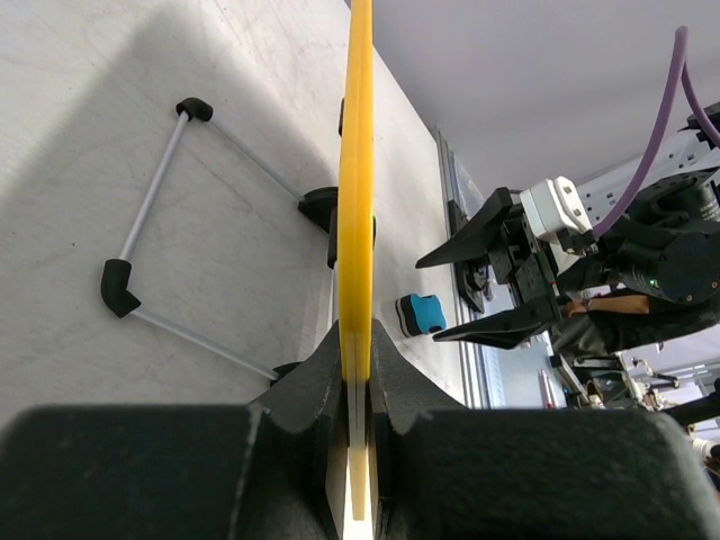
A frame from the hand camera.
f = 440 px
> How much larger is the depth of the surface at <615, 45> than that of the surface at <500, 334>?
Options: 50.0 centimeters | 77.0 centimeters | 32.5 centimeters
32.5 centimeters
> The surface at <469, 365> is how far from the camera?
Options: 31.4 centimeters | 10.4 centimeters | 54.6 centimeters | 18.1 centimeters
54.6 centimeters
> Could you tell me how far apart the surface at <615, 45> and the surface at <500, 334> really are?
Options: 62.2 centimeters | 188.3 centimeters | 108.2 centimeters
62.2 centimeters
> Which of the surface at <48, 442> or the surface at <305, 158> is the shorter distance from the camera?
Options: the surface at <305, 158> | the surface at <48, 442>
the surface at <48, 442>
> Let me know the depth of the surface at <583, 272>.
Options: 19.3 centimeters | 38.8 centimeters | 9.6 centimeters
38.8 centimeters
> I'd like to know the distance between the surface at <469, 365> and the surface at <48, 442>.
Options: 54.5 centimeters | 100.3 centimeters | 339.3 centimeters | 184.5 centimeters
54.5 centimeters
